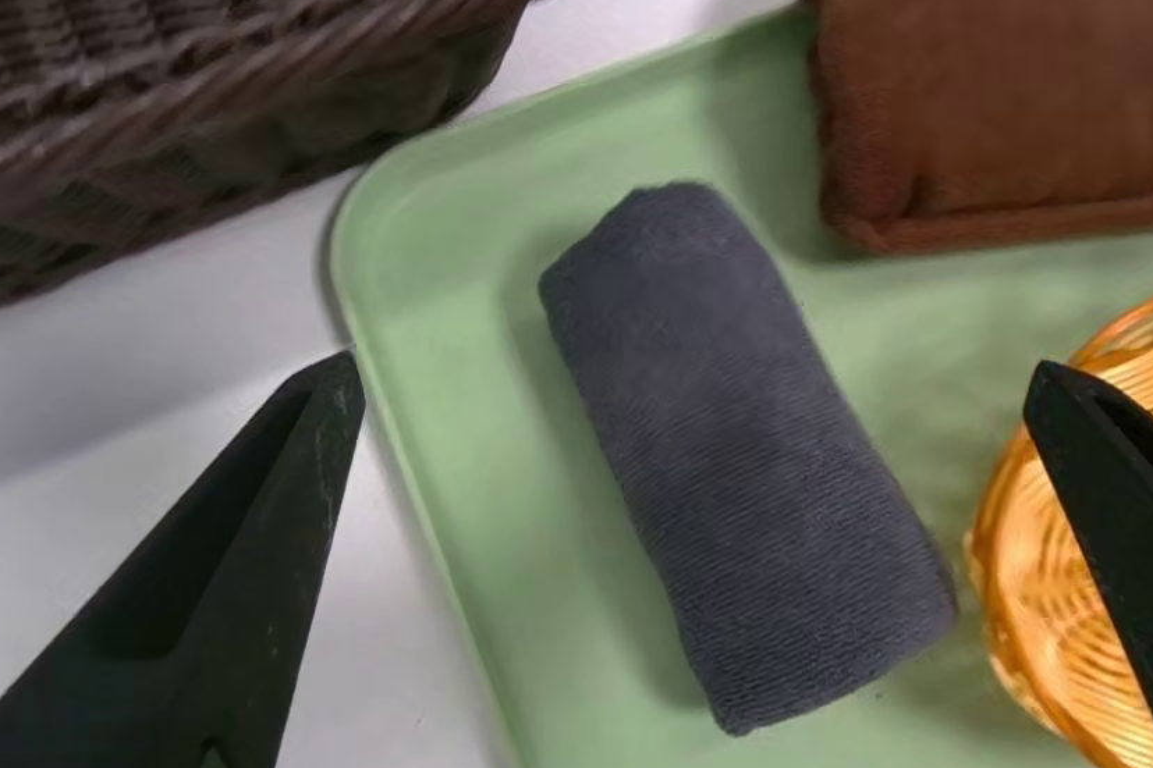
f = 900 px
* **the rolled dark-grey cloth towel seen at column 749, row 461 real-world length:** 0.115 m.
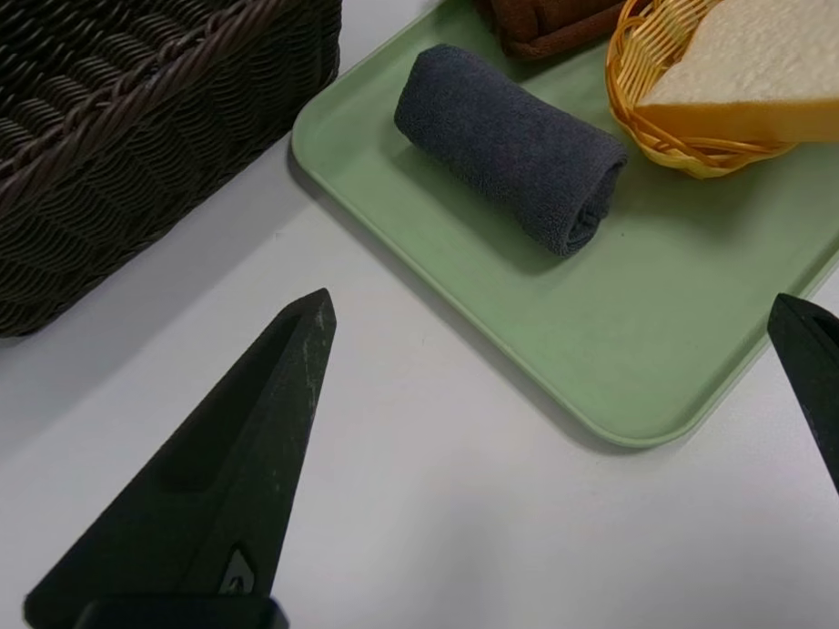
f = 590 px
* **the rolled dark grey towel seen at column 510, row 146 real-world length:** 0.117 m.
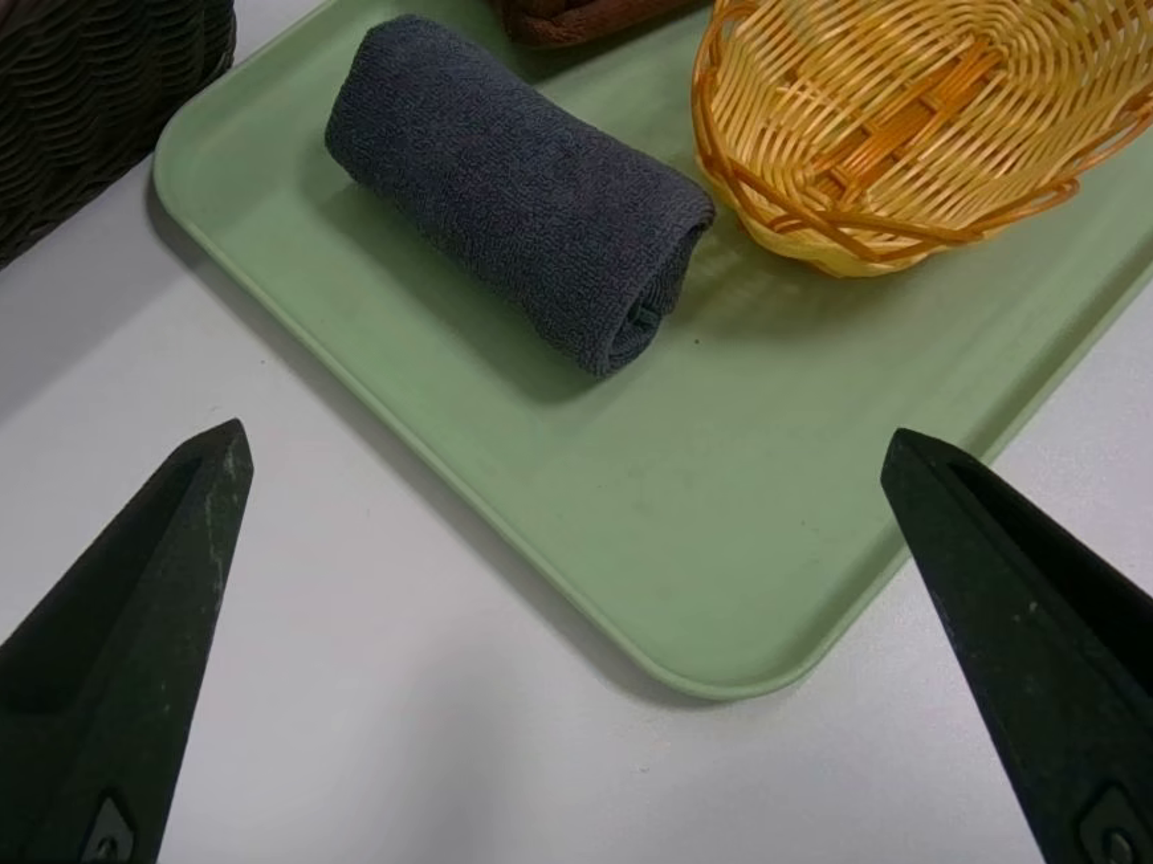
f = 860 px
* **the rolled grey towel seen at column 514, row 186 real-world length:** 0.118 m.
